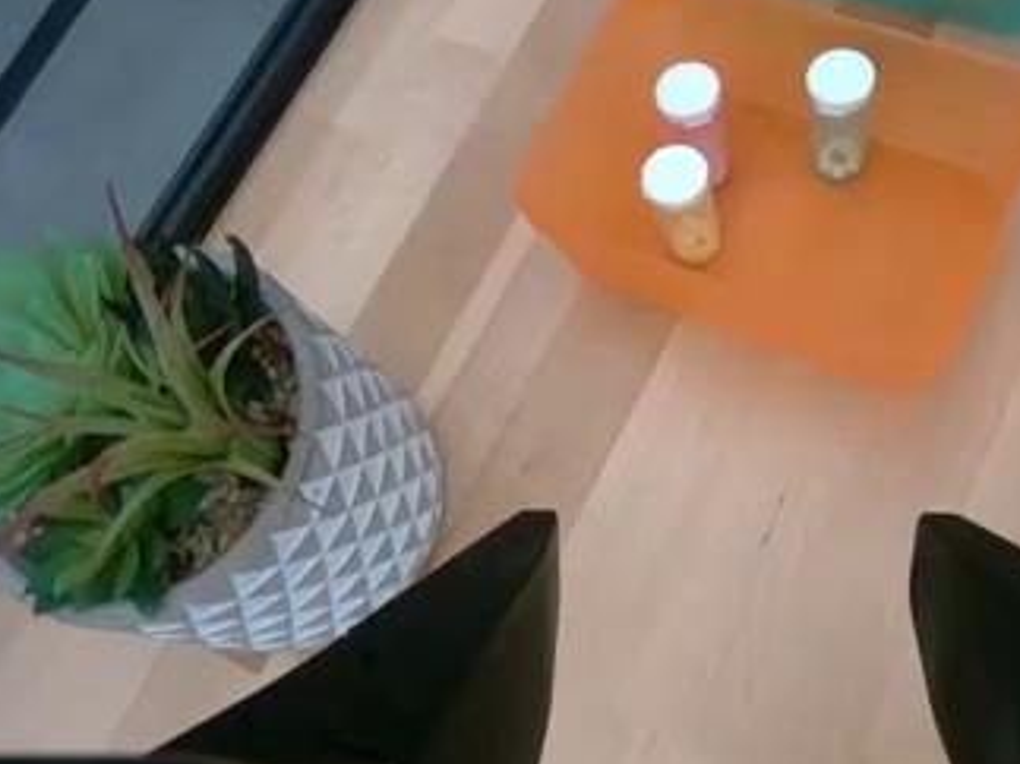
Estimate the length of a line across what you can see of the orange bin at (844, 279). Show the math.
Real size ≈ 19.5 cm
Edges: (566, 92), (1000, 246)
Size in pixels = √((1000 - 566)² + (246 - 92)²) = 461 px
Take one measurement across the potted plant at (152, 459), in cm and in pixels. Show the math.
Real size ≈ 12.3 cm
Edges: (27, 596), (296, 303)
Size in pixels = √((296 - 27)² + (596 - 303)²) = 398 px
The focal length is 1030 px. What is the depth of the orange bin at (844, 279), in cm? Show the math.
Depth = focal length × real size / size in pixels = 1030 × 19.5 / 461 = 43.6 cm
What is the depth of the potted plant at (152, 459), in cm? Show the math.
Depth = focal length × real size / size in pixels = 1030 × 12.3 / 398 = 31.8 cm
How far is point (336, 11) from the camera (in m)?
0.536
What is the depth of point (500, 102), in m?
0.507
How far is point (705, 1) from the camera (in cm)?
43.2
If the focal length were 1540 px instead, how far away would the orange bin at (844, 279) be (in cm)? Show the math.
Depth = focal length × real size / size in pixels = 1540 × 19.5 / 461 = 65.1 cm
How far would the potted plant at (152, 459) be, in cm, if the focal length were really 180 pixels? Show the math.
Depth = focal length × real size / size in pixels = 180 × 12.3 / 398 = 5.6 cm
